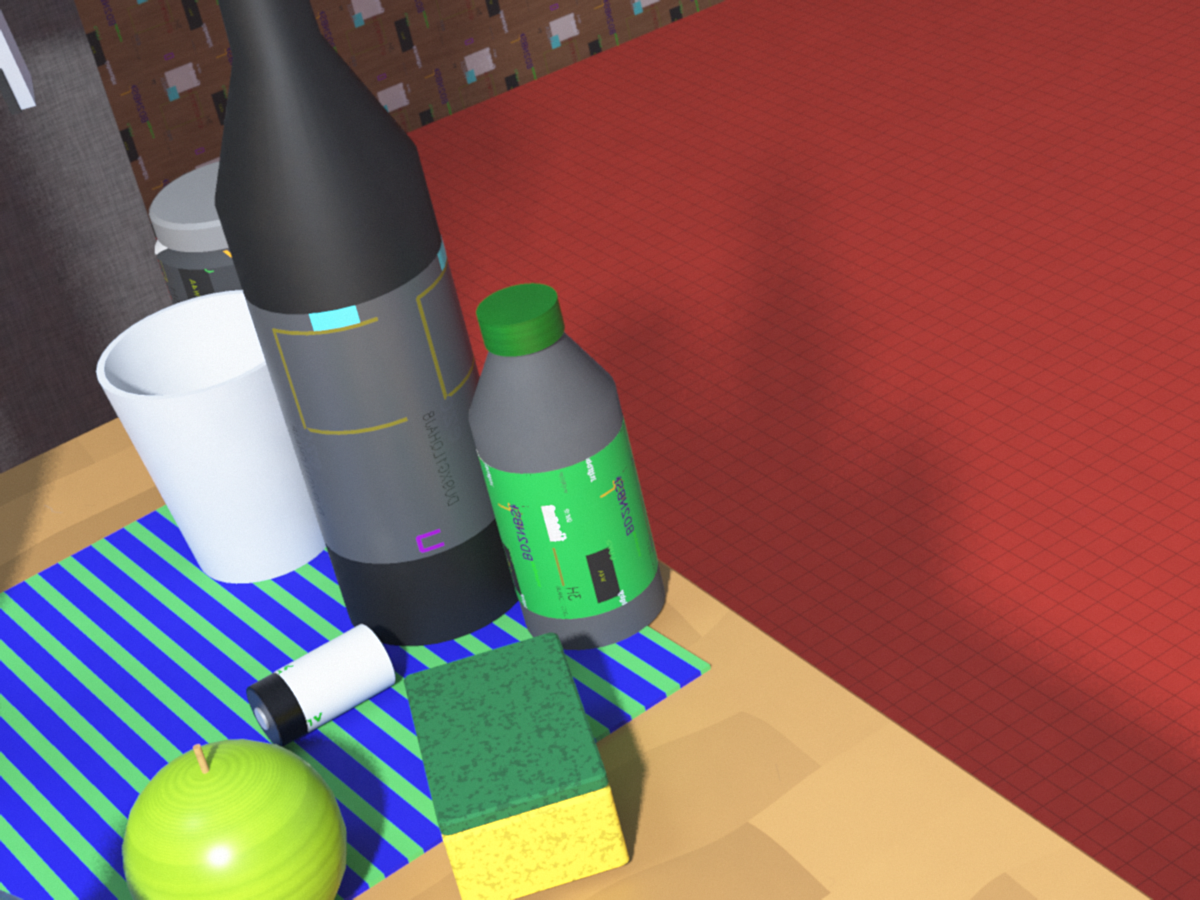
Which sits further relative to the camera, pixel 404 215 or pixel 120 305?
pixel 120 305

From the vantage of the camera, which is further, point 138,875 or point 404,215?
point 404,215

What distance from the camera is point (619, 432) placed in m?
0.876

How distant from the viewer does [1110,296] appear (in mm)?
2853

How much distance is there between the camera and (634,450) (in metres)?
2.783

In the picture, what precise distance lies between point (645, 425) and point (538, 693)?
2.010 metres

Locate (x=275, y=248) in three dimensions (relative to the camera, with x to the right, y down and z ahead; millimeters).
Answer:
(-114, -71, 842)

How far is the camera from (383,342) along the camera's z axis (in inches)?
33.93

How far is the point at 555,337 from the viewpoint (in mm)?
856

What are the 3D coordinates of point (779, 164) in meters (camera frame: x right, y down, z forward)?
(0.252, -0.400, 3.350)

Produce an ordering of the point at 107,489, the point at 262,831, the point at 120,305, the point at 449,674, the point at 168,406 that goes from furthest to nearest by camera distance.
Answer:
1. the point at 120,305
2. the point at 107,489
3. the point at 168,406
4. the point at 449,674
5. the point at 262,831

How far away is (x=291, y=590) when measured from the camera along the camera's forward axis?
0.983 m

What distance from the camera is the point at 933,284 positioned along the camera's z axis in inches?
116.84

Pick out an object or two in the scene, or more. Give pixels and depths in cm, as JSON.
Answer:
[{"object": "cup", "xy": [214, 437], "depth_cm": 94.6}, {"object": "bottle", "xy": [561, 476], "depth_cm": 86.4}]

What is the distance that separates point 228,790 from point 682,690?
185mm

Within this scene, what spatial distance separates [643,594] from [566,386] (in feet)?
0.310

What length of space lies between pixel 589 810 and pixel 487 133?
2945 millimetres

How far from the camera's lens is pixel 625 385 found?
291.6 centimetres
